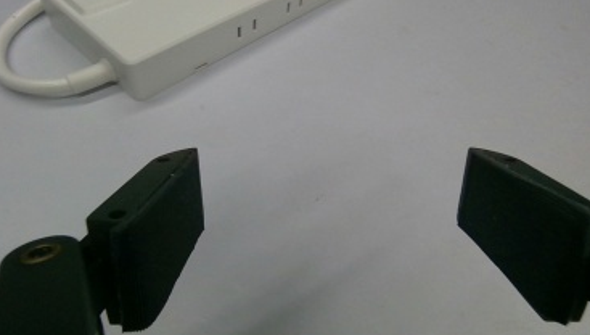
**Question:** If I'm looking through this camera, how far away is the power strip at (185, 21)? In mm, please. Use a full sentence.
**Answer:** The image puts the power strip at (185, 21) at a depth of 190 mm.

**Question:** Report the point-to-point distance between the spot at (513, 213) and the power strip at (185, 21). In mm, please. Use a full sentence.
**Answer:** distance from the spot at (513, 213) to the power strip at (185, 21) is roughly 179 mm

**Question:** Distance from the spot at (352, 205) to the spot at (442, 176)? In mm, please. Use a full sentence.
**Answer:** distance from the spot at (442, 176) to the spot at (352, 205) is roughly 54 mm

